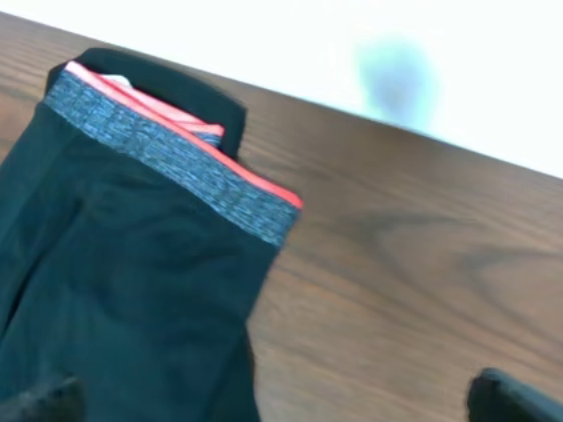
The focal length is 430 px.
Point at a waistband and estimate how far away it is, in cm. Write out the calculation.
Location: (104, 112)
Edge pixels: (55, 82), (290, 225)
Apparent size = √((290 − 55)² + (225 − 82)²) = 275 px
Physical size ≈ 22.5 cm
Depth = focal length × physical size ÷ apparent size = 430 × 22.5 ÷ 275 = 35.2 cm
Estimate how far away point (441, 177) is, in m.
0.360
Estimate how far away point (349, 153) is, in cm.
36.7
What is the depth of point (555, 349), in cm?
32.1
